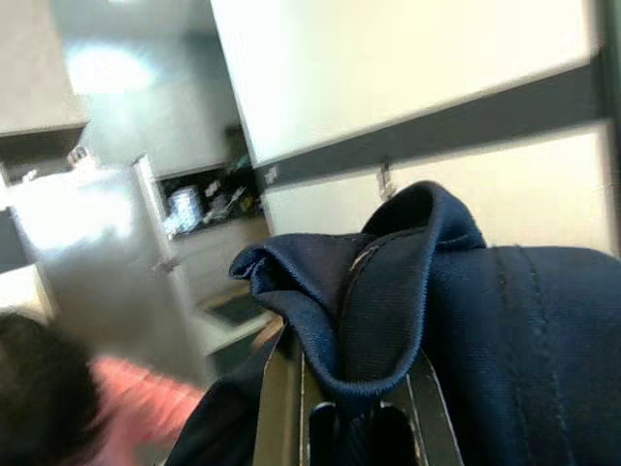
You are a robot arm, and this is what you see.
<question>Camera-wise, the spot at (421, 425) or the spot at (481, 275), which is closer?</question>
<answer>the spot at (421, 425)</answer>
<question>Please estimate how far the spot at (421, 425) lies from the spot at (402, 265). Say it as you would aloud.</question>
<answer>three centimetres</answer>
<question>Range to the spot at (350, 333)? Say it as you would aloud.</question>
<answer>eight centimetres</answer>
<question>What is the distance between the camera and the spot at (339, 441)? Say it as you would aloud.</question>
<answer>seven centimetres</answer>
<question>What's the range from the camera to the spot at (402, 265)? Say it as you would aloud.</question>
<answer>eight centimetres</answer>
<question>How far away does the spot at (402, 398) sit from the point where this was shot? Say it as you would aloud.</question>
<answer>seven centimetres</answer>
